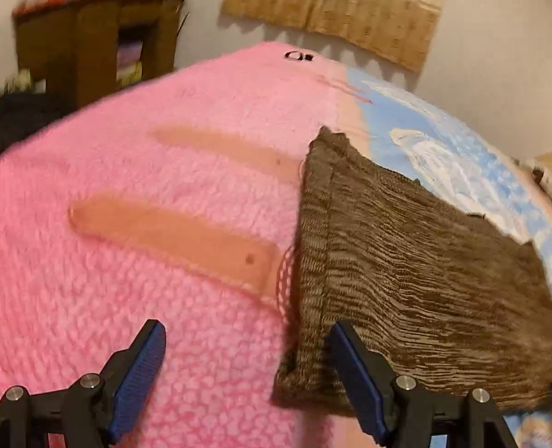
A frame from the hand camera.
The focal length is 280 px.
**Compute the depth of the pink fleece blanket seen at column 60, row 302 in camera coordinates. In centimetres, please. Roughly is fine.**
10 centimeters

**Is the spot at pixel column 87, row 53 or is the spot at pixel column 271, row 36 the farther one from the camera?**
the spot at pixel column 271, row 36

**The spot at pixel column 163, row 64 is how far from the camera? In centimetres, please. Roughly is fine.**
175 centimeters

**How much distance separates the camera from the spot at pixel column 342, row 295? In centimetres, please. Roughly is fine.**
13 centimeters

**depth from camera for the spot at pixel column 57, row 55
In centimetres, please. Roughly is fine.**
90 centimeters

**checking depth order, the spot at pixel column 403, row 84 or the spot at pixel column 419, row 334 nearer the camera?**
the spot at pixel column 419, row 334

